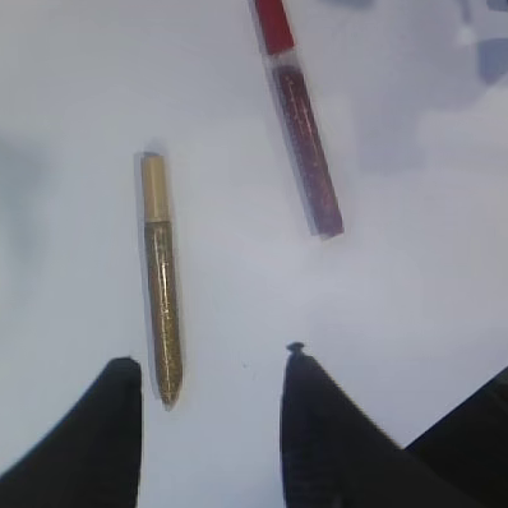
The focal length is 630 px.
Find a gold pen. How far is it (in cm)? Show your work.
Location: (153, 167)
Opposite edges: (152, 154), (171, 406)
Span in pixels = sqrt((171 - 152)^2 + (406 - 154)^2) = 253 px
Actual span: about 12.8 cm
Distance = focal length * actual span / span in pixels = 630 * 12.8 / 253 = 31.9 cm
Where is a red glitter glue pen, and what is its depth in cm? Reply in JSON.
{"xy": [286, 73], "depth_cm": 31.5}
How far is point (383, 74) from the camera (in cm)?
32.7
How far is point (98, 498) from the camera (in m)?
0.080
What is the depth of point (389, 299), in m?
0.344
